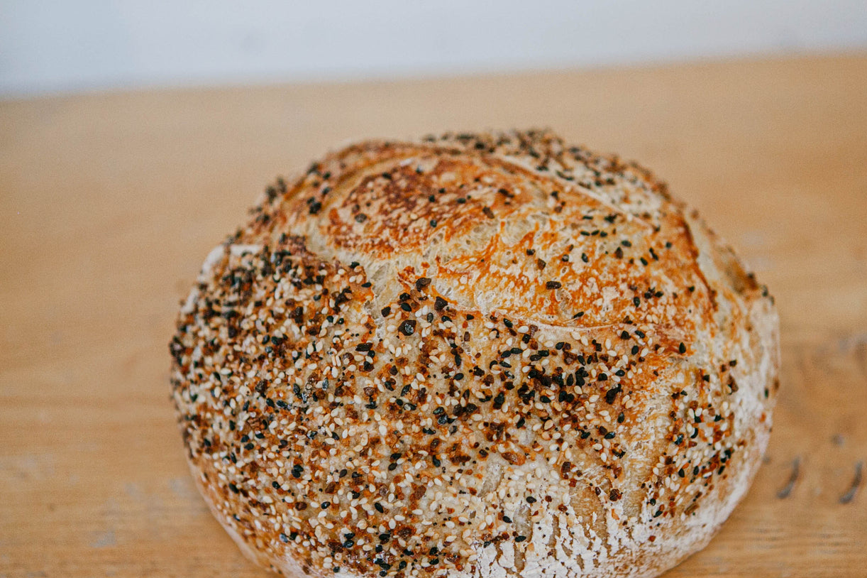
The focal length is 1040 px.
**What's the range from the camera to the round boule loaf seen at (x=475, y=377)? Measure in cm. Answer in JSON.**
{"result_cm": 36.1}

